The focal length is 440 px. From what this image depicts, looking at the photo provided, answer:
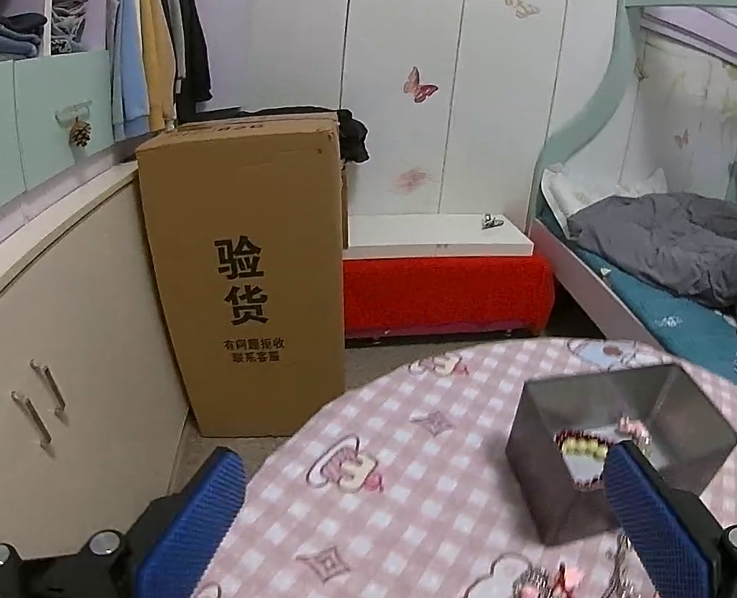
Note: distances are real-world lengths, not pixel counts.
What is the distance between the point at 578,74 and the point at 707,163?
0.830 metres

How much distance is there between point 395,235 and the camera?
1.484 meters

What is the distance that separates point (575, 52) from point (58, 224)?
66.66 inches

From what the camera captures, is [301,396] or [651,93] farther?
[651,93]

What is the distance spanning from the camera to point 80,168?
77.3cm

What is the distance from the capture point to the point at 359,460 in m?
0.303

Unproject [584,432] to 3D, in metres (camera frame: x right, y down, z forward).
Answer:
(0.170, 0.105, 0.312)

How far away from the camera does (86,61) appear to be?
69.8 centimetres

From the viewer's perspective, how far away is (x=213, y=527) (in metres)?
0.091

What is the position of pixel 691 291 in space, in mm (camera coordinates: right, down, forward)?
(919, -36, 1036)

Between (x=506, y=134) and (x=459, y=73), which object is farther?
(x=506, y=134)

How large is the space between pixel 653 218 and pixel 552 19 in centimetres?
82.7

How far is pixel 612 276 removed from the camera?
118.2cm

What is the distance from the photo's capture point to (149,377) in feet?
3.073

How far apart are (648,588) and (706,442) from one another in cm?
11.9

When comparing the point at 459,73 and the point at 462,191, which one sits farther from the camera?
the point at 462,191

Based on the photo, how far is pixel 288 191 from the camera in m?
0.883

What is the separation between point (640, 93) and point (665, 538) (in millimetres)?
1939

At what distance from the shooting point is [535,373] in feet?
1.251

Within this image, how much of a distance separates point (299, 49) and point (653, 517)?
157.2 centimetres

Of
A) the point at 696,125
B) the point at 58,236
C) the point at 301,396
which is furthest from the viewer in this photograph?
the point at 696,125

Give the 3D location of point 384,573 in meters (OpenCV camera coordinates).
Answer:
(0.005, 0.161, 0.227)

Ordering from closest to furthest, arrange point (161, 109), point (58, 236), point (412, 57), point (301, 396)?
1. point (58, 236)
2. point (161, 109)
3. point (301, 396)
4. point (412, 57)
